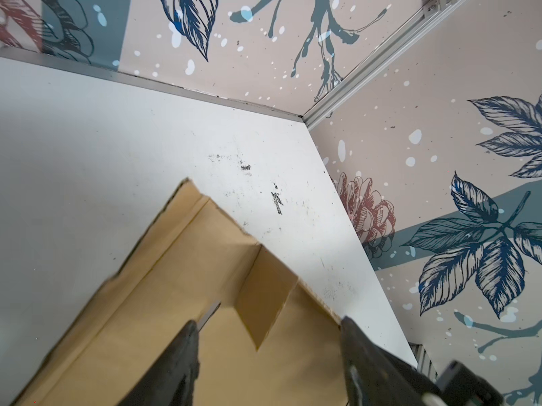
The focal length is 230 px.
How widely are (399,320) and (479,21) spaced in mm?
735

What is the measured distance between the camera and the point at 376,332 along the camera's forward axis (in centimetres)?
53.9

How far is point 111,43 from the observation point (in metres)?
0.326

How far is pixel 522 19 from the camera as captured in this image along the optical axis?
45.8cm

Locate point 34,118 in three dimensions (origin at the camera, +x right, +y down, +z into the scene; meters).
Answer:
(-0.259, -0.087, 0.245)

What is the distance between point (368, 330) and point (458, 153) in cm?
44.4

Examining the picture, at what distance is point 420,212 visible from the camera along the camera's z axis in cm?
62.1

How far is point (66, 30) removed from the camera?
290mm

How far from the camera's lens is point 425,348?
666mm

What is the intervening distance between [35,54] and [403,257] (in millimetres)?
846

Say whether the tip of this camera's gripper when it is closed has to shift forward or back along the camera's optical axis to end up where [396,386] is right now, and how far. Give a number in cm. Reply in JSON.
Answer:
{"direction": "back", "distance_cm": 3.2}

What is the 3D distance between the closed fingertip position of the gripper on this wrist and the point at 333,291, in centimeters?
43.3

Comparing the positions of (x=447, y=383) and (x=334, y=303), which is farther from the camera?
(x=334, y=303)

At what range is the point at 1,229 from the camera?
7.82 inches

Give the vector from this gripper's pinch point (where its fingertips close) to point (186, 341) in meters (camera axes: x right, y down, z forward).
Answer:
(-0.028, -0.004, -0.014)

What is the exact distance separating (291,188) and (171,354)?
47.0 centimetres

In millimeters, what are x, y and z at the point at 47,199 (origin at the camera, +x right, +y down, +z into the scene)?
(-225, -4, 227)

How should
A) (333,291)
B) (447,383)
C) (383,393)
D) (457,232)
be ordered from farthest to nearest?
(457,232) → (333,291) → (447,383) → (383,393)

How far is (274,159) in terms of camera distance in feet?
1.744

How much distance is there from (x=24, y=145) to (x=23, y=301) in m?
0.145

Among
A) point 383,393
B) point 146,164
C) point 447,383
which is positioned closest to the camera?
point 383,393

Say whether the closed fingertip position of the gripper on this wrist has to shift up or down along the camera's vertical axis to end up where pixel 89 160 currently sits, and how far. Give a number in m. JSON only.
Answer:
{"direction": "up", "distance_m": 0.096}

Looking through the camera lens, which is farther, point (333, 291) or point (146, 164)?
point (333, 291)

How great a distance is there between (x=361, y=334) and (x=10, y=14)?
0.446m

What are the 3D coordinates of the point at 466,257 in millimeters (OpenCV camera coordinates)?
(482, 125, 573)

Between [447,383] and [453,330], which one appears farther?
[453,330]

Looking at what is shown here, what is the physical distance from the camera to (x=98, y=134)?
0.284 meters
